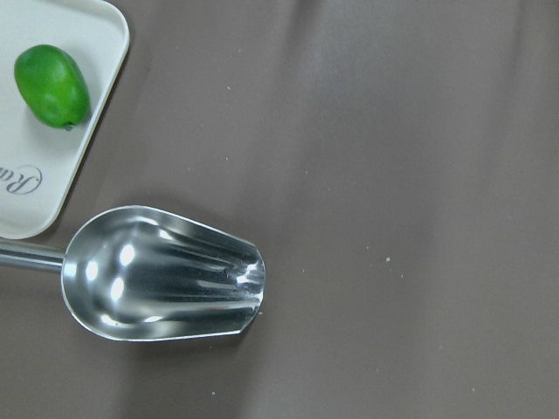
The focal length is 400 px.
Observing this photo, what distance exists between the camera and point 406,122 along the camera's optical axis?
1.171 feet

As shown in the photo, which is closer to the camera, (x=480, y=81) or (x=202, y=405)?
(x=202, y=405)

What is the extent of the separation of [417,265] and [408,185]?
0.226 ft

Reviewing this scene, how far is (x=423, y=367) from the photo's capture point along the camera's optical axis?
12.86 inches

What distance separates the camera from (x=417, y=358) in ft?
1.075

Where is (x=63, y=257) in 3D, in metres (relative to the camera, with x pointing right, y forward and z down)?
(-0.158, 0.293, 0.036)

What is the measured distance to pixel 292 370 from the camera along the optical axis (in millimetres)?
326

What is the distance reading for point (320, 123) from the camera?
0.357 meters

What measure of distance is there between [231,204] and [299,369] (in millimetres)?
147

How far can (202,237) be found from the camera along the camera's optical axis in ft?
1.055

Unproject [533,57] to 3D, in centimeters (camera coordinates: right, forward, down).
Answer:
(23.0, 36.7, -13.8)

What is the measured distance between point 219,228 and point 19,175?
0.179 m

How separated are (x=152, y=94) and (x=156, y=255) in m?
0.146

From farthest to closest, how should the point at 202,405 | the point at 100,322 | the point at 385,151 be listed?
the point at 385,151 > the point at 202,405 > the point at 100,322

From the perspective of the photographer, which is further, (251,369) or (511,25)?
(511,25)

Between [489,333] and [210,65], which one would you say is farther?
[210,65]

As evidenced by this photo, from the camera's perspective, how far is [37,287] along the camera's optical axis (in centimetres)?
33.5

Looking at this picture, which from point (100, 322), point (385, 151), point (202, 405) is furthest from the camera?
point (385, 151)

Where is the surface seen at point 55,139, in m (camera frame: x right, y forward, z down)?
(-0.197, 0.352, -0.060)

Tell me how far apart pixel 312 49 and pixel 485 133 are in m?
0.171

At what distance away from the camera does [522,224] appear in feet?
1.129

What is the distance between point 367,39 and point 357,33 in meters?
0.010

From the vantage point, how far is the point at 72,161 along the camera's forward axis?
0.348 meters
